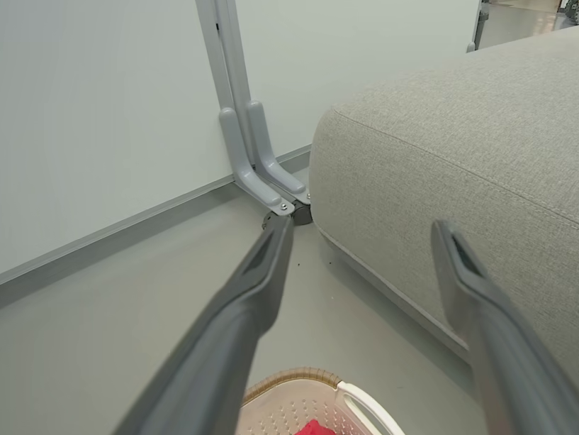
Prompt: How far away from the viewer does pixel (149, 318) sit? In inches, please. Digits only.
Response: 25.8

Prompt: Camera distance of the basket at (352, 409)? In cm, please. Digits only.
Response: 35.2

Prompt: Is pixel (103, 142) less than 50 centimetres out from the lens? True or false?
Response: False

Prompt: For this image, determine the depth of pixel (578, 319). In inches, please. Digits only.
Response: 10.5

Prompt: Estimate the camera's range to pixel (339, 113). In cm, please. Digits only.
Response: 50.0

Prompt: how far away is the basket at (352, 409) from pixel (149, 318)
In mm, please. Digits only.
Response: 432

